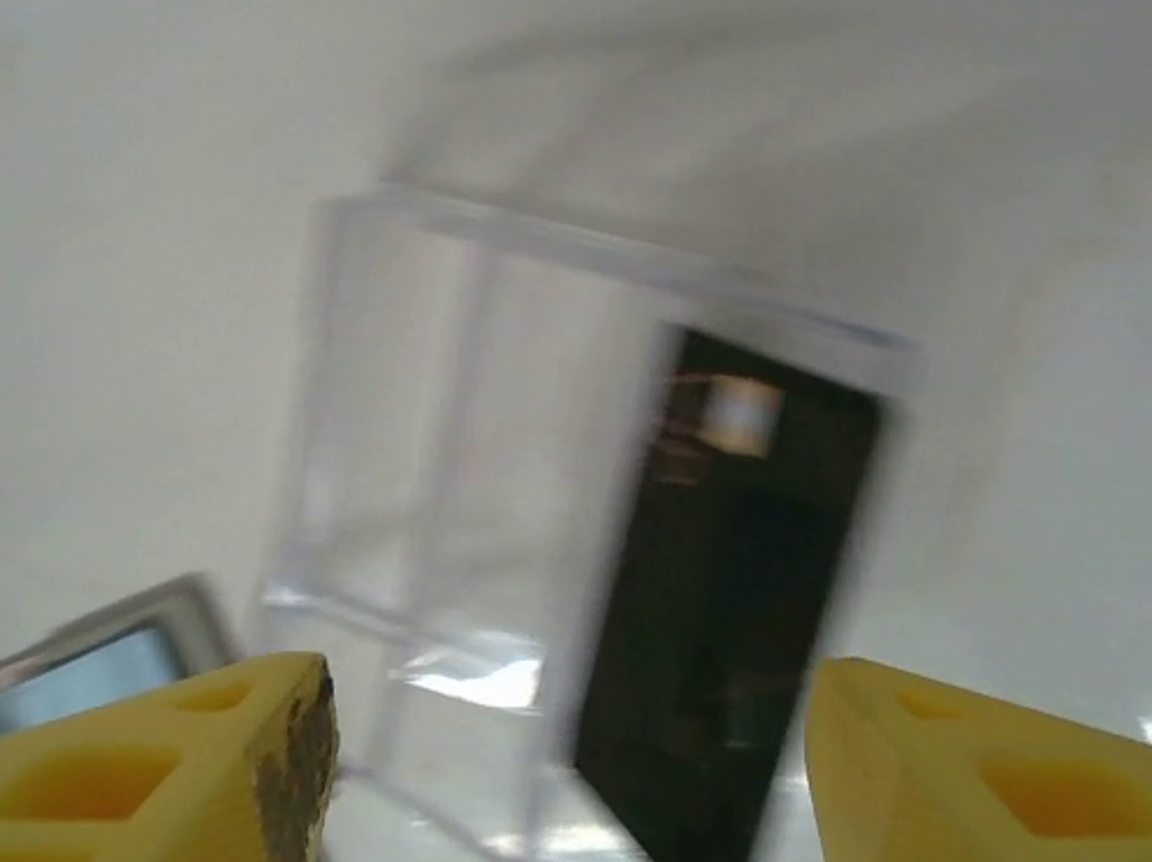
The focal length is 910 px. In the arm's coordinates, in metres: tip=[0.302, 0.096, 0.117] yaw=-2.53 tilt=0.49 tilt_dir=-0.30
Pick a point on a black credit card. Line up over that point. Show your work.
Black credit card: pixel (756, 464)
Where the gripper would land: (681, 549)
Error right in the picture ~ 0.012 m
Error up in the picture ~ 0.016 m
Picture right, in the arm's axes = (cos(yaw), sin(yaw)) = (cos(-2.53), sin(-2.53)) = (-0.819, -0.574)
Picture up, in the arm's axes = (-sin(yaw), cos(yaw)) = (0.574, -0.819)
Move = error right * picture right + error up * picture up = 0.012 * (-0.819, -0.574) + 0.016 * (0.574, -0.819) = (-0.001, -0.020) m
Target = tip + move = (0.302, 0.096) + (-0.001, -0.020) = (0.301, 0.076) m
Distance to move = sqrt((-0.001)**2 + (-0.020)**2) = 0.02002 m
Already lined up (within 0.02 m)? 0.02002 >= 0.02, so no
